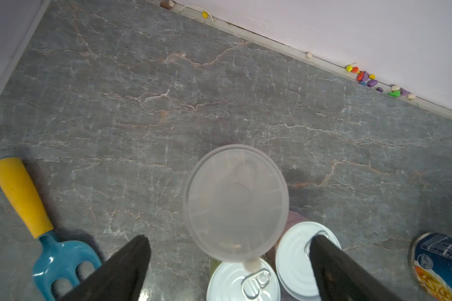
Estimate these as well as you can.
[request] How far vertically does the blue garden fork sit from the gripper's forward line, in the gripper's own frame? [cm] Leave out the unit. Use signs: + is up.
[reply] -12.1
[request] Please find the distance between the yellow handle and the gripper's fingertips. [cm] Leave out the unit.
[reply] 26.2
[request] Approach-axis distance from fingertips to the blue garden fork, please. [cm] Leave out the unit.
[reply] 6.6
